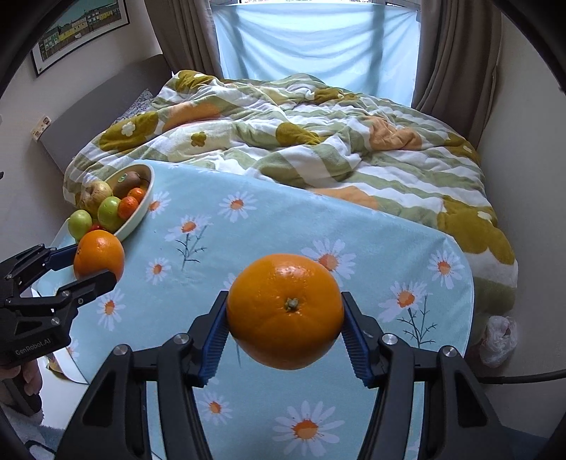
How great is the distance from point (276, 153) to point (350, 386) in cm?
50.4

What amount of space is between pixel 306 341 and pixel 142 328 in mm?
229

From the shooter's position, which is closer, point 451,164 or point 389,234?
point 389,234

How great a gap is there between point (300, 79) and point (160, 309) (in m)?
1.219

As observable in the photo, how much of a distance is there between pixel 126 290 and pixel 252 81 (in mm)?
1355

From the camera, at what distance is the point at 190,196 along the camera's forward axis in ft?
1.037

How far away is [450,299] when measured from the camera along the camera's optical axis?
19.1cm

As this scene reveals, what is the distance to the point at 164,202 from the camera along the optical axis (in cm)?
31.6

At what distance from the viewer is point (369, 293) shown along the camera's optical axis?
215mm

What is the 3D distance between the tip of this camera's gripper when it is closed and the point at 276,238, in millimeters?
138

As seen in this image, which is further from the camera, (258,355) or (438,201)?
(438,201)

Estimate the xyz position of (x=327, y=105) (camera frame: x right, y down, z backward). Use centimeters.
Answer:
(19.9, -61.3, -82.5)

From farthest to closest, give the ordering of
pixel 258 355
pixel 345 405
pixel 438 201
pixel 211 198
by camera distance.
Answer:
pixel 438 201, pixel 211 198, pixel 345 405, pixel 258 355

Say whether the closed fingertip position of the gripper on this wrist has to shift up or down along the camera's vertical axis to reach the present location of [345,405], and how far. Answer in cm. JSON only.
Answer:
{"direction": "down", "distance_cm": 11.7}

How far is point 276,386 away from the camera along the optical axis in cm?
17.3

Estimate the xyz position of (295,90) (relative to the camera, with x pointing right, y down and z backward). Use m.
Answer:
(0.060, -0.733, -0.869)

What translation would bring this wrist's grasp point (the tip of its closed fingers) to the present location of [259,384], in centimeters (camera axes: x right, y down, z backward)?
(-2.4, 9.9, -4.6)

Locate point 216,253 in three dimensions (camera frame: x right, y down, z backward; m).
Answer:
(-0.082, 0.014, -0.256)

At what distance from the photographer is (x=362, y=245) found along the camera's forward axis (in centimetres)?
24.6

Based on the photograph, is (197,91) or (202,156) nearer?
(202,156)

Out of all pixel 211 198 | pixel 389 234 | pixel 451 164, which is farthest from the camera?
pixel 451 164

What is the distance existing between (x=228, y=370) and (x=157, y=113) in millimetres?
1021

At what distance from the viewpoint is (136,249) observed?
0.270 metres

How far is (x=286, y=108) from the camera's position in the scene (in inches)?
32.84

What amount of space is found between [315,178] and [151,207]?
0.388m

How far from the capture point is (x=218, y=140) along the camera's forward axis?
68.5 centimetres

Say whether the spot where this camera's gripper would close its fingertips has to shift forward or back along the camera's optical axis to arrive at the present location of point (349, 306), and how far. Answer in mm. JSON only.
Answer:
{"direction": "back", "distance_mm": 33}
